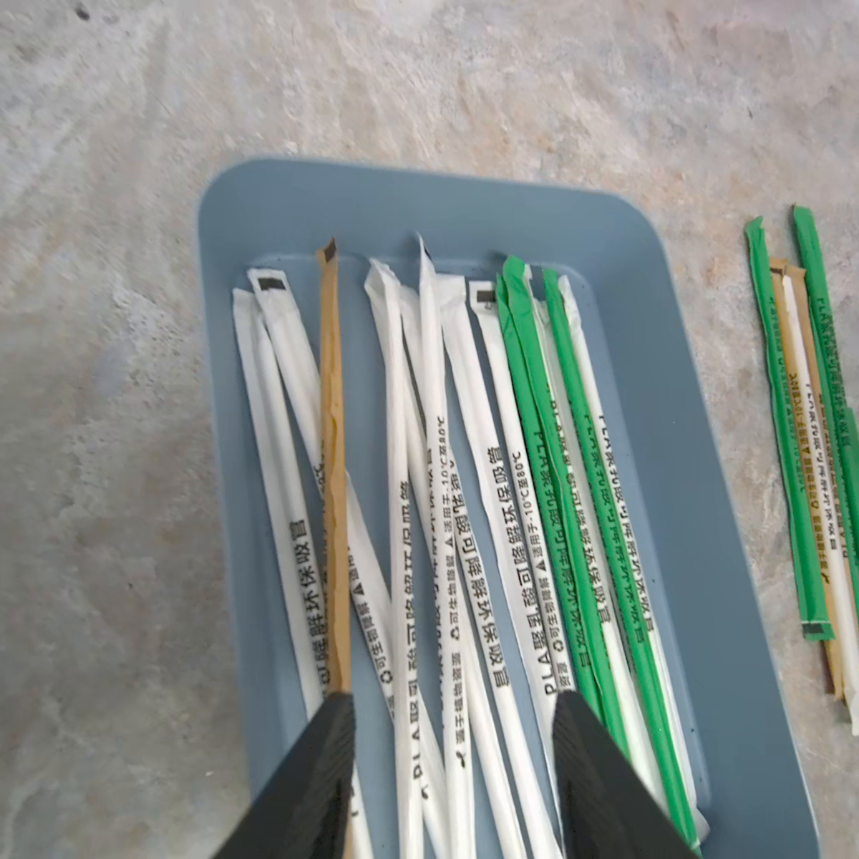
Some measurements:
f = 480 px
- Tell me the sideways distance I'd have to cover to line up with the green straw seen at (612, 532). Answer in m.
- right: 0.063 meters
- How far do I need to slide sideways to line up with the white printed straw seen at (302, 588)? Answer in m.
- left: 0.052 meters
- How far does the arm still need to advance before the fingertips are even with the white printed straw seen at (302, 588)? Answer in m.
- about 0.059 meters
